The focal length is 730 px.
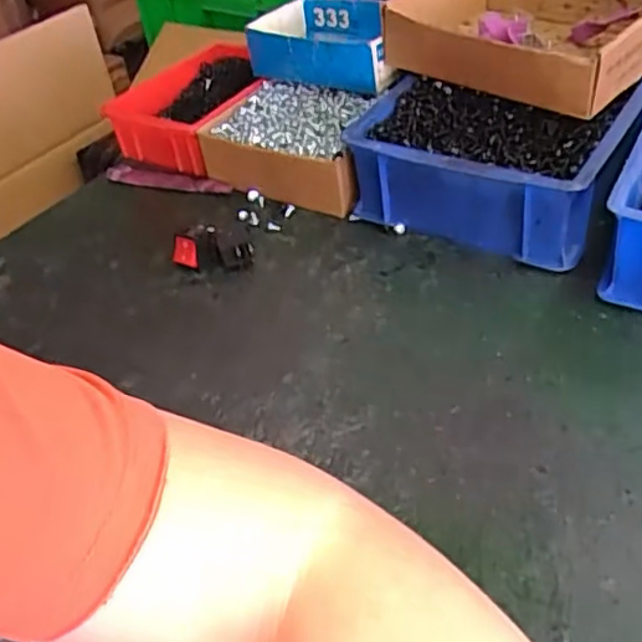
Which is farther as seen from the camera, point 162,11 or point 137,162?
point 162,11

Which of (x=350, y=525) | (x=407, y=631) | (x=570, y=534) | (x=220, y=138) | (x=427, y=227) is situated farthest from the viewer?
(x=220, y=138)

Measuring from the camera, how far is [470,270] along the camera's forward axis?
1.884ft

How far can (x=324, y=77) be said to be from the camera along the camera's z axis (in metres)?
0.699

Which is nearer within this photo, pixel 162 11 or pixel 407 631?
pixel 407 631

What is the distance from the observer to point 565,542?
39.6 cm

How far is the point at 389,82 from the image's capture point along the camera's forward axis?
0.676m

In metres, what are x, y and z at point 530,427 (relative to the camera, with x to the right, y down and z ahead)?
(0.130, 0.066, 0.454)

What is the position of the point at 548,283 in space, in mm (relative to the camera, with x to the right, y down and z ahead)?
(174, -29, 554)

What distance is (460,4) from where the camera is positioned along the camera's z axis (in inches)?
27.16

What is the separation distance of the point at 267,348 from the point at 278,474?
27.5cm

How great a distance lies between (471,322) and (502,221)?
0.089 metres

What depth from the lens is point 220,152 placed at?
0.677 meters

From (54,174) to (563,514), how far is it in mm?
958

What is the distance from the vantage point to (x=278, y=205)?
66.3 cm

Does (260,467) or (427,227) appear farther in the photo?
(427,227)

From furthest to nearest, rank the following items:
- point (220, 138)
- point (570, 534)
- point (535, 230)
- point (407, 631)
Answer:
point (220, 138) → point (535, 230) → point (570, 534) → point (407, 631)

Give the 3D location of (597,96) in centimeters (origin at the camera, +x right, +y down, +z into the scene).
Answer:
(21.7, -17.6, 55.6)

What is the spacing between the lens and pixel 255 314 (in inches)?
22.34

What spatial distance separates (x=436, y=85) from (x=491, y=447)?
1.134ft

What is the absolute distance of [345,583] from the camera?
23.2cm

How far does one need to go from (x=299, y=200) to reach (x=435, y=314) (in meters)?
0.191

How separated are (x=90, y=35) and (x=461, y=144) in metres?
0.706
